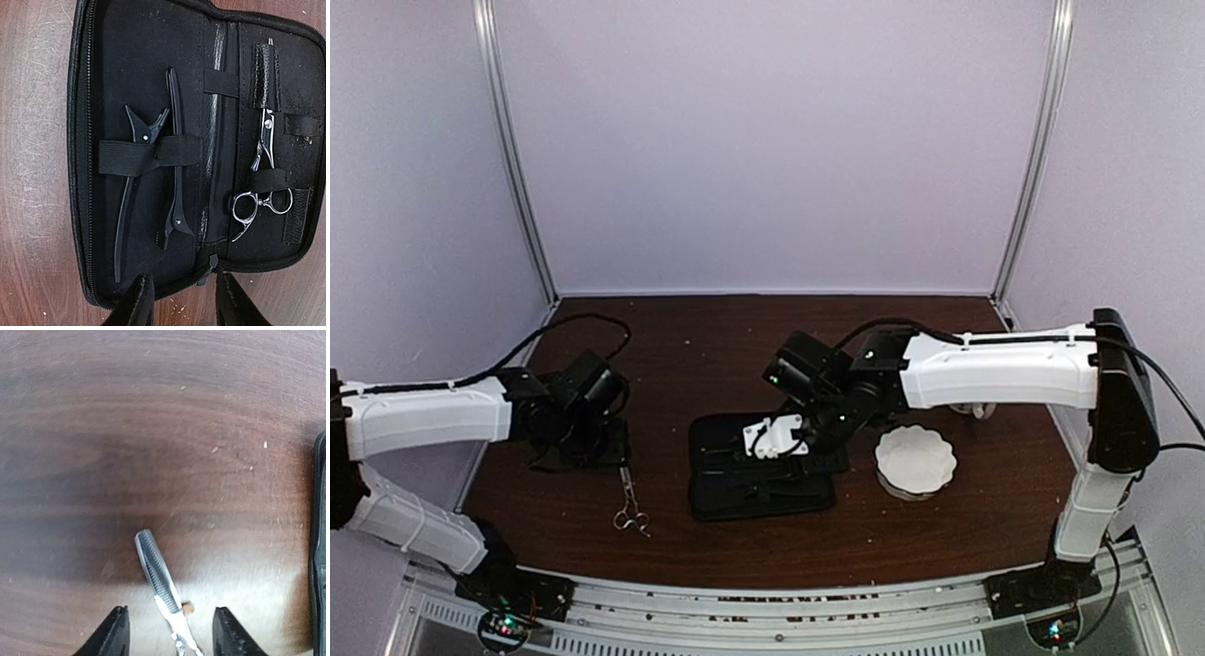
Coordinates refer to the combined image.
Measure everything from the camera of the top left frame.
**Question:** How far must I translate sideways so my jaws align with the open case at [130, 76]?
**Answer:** Left 32 mm

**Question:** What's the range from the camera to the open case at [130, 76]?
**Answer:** About 131 mm

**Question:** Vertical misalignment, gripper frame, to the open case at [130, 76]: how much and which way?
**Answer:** Up 78 mm

